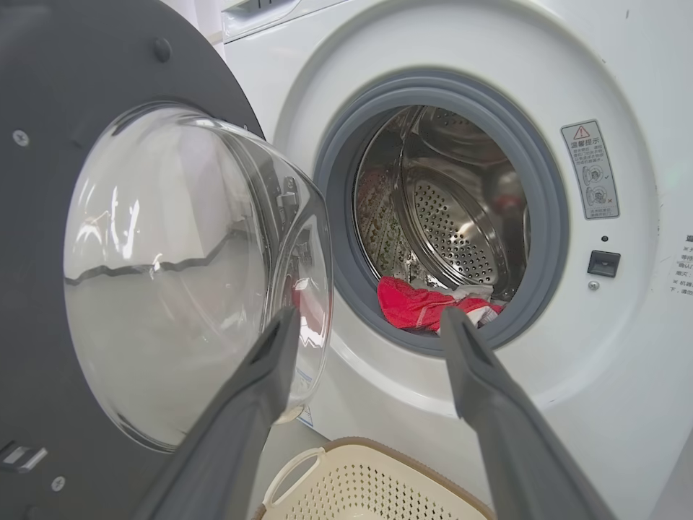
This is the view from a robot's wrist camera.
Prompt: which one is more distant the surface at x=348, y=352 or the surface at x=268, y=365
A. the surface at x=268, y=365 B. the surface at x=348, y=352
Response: B.

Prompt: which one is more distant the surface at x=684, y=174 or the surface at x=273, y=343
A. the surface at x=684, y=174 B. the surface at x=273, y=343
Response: A.

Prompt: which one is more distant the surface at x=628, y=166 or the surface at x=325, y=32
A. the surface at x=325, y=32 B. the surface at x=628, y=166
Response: A.

